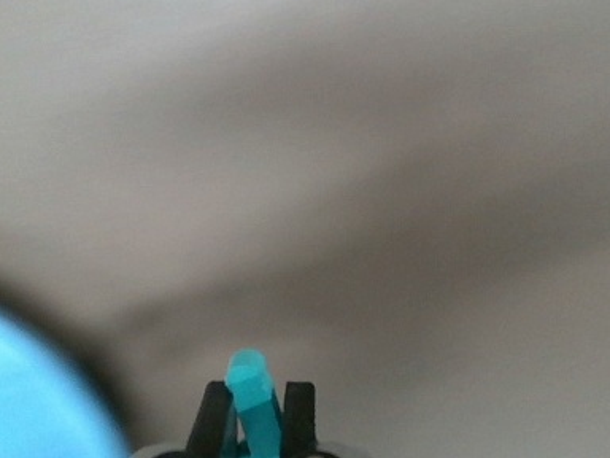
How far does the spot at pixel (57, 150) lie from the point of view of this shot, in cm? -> From the lens, the spot at pixel (57, 150) is about 21.1 centimeters away.
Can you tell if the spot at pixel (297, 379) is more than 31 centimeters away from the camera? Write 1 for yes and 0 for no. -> 0
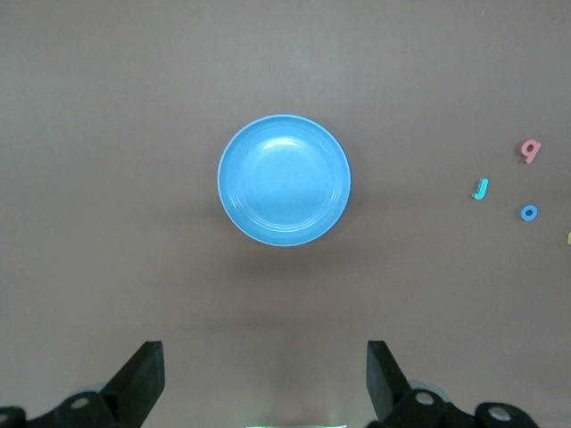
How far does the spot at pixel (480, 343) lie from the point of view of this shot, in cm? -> From the lens, the spot at pixel (480, 343) is about 60.2 centimeters away.
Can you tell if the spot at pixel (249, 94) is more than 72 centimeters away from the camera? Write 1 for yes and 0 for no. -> 0
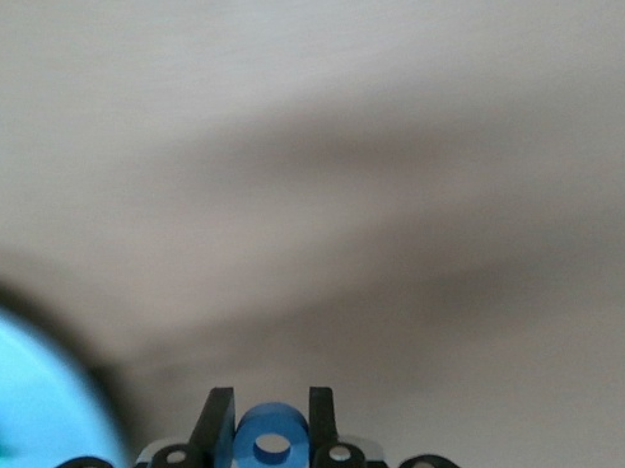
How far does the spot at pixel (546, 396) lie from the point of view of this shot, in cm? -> From the lens, the spot at pixel (546, 396) is about 22.9 centimeters away.
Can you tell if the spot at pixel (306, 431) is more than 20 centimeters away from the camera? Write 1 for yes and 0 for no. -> 0
